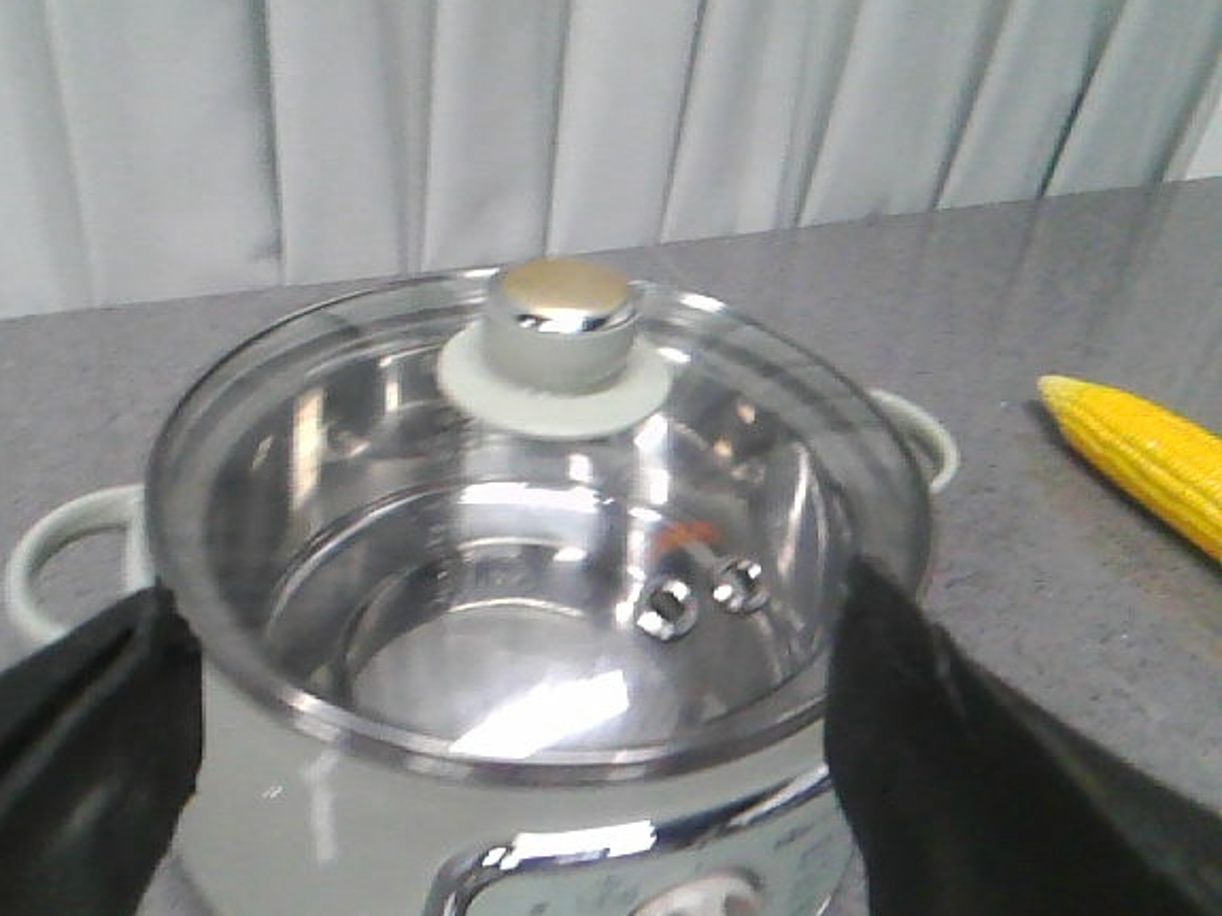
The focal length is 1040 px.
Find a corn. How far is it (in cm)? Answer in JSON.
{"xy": [1163, 458], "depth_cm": 52.4}
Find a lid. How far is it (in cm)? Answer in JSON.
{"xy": [576, 606], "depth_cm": 39.5}
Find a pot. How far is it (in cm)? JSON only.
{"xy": [502, 538], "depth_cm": 41.3}
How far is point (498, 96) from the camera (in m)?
0.682
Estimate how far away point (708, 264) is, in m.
0.765
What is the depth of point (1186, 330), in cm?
72.5
